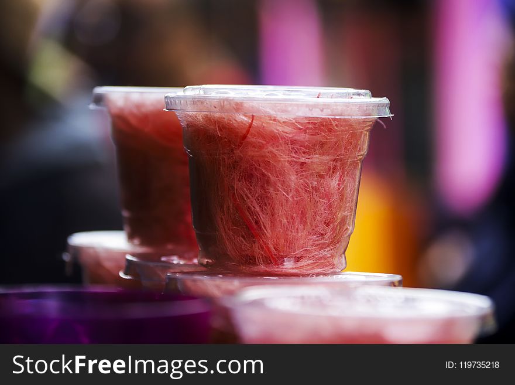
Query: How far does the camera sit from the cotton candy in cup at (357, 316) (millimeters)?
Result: approximately 376 mm
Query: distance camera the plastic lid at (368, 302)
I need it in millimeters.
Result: approximately 407 mm
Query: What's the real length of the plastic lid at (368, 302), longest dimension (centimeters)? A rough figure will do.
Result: approximately 10 cm
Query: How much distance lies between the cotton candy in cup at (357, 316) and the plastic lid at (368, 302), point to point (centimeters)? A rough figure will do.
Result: approximately 3 cm
